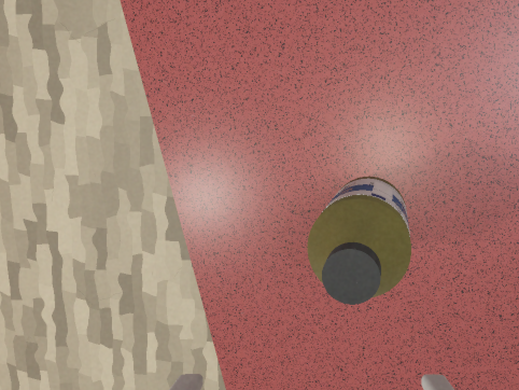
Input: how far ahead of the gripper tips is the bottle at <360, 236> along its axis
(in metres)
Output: I'd say 0.114 m.
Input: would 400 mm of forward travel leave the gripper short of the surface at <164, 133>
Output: no
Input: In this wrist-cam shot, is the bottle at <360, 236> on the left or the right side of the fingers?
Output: From what I can see, right.
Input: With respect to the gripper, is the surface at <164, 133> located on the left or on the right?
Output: For the surface at <164, 133>, it's left.
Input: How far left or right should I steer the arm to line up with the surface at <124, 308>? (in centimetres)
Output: Looks like 19.0 cm left.
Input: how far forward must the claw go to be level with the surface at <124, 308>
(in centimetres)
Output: It's 30.5 cm.
